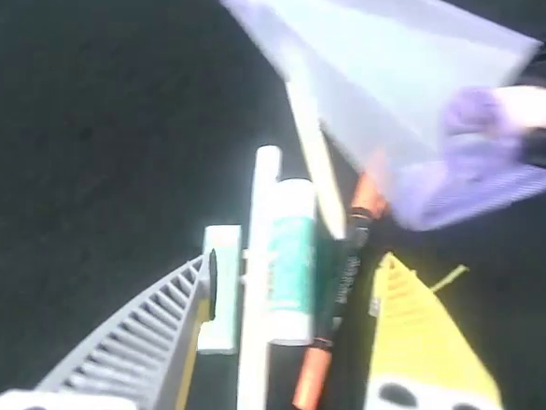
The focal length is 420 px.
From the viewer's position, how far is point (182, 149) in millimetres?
261

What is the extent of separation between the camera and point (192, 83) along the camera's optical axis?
0.923ft

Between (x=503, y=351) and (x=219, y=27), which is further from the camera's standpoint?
(x=219, y=27)

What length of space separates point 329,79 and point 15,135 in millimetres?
204

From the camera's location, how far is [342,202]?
24.4 cm

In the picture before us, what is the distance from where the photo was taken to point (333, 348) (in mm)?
209

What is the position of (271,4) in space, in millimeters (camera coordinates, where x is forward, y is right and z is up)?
(302, -1, 144)

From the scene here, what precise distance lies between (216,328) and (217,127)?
12.5 cm

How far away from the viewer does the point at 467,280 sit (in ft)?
0.74

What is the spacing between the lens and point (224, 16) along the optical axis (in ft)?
1.00

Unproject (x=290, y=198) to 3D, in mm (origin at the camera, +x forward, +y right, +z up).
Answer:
(234, 10, 4)

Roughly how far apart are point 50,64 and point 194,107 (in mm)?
108

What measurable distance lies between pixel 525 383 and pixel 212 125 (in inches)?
8.51

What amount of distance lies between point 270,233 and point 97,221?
0.10 m

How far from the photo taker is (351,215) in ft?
0.79

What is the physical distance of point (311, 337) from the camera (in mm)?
209

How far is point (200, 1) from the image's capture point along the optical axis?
0.31 m

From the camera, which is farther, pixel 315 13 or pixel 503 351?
pixel 315 13

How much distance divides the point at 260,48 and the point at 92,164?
13.8cm

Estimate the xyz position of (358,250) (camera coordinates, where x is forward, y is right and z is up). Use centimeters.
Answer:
(23.1, 4.6, -2.5)

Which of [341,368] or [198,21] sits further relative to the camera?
[198,21]
